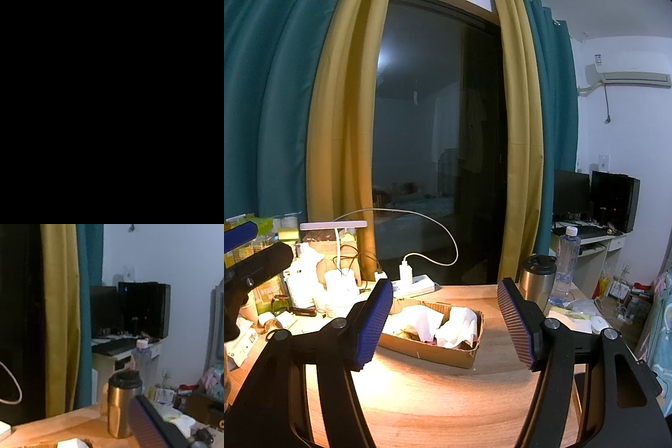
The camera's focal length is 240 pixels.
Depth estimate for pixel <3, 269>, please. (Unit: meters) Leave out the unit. 1.13
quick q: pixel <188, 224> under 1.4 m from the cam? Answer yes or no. No.
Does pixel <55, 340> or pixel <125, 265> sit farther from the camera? pixel <125, 265>
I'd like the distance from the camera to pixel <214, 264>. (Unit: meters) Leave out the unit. 2.06
